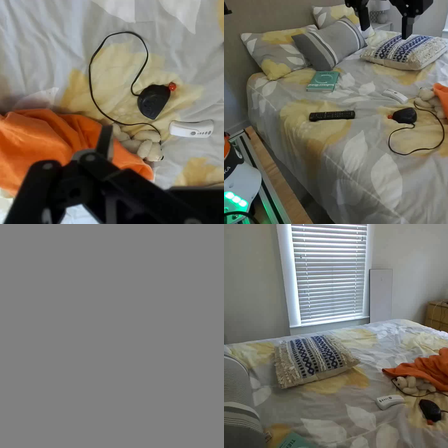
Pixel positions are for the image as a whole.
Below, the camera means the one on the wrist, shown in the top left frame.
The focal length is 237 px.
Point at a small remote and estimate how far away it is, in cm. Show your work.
Pixel: (185, 128)
Endpoints: (169, 128), (213, 128)
Apparent size = 213 - 169 = 44 px
Actual size ~ 13.4 cm
Distance = focal length * actual size / apparent size = 237 * 13.4 / 44 = 72.2 cm
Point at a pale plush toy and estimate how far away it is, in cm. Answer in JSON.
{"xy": [145, 143], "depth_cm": 68.9}
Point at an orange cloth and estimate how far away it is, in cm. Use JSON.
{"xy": [28, 136], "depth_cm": 58.6}
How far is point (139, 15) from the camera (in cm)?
50.8
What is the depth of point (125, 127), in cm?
70.5
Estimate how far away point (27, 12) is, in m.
0.489
